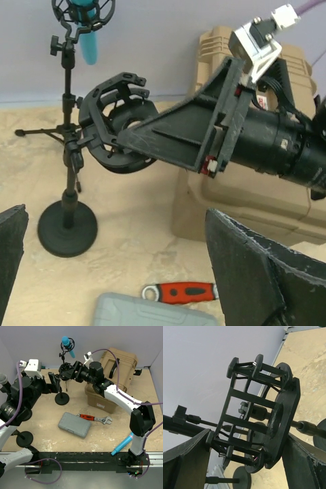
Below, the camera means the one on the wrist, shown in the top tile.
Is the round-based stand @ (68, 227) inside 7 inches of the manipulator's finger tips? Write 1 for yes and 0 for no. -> 0
